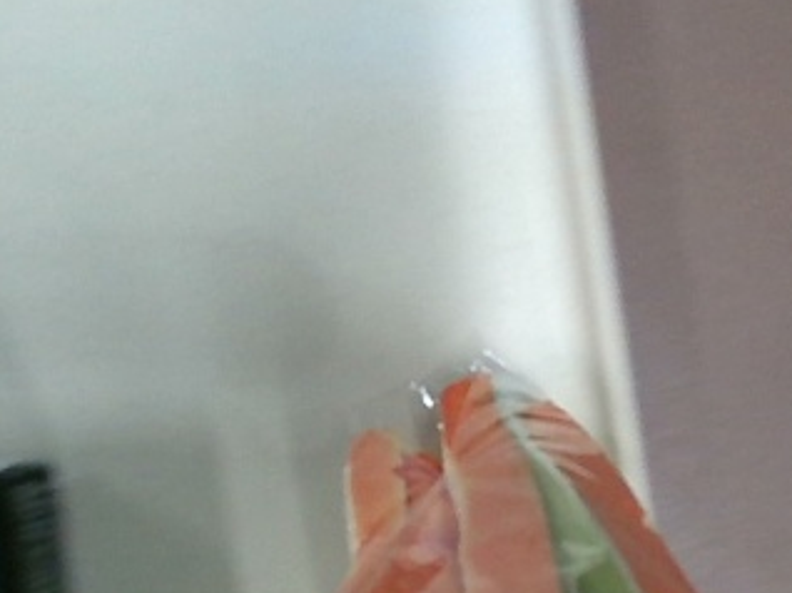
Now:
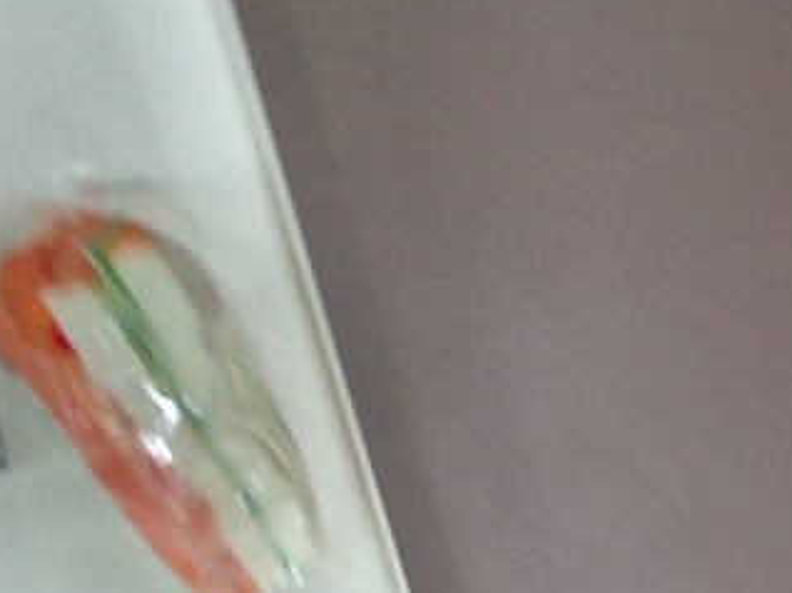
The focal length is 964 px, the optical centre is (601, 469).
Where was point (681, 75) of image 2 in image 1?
out of view
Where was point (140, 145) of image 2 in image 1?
[391, 312]
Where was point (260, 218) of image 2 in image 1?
hidden
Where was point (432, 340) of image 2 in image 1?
out of view
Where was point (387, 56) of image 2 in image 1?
out of view
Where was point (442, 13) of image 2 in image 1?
out of view
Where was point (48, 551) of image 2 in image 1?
out of view
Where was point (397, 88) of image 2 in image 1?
out of view
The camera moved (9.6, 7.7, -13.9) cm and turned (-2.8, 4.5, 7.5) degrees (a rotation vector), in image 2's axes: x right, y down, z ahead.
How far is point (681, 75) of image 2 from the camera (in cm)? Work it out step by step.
Match in image 1: out of view, so can't triangulate
Depth ≈ 37.2 cm
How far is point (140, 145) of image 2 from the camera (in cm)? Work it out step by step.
Match in image 1: (391, 312)
Lens distortion: small
With the camera's turn undone = (391, 312) rotated by (2.8, -4.5, -7.5) degrees = (286, 294)
Disparity in y = 294 - 145 = 149 px
Pixels from centre = 294 - 469 = -175 px
Depth = (focal length · move down - pixels from centre · move ahead) / disparity = (964 · 7.7 - (-175) · (-13.9)) / 149 = (7422.8 - 2432.5) / 149 = 4990.3 / 149 = 33.5 cm
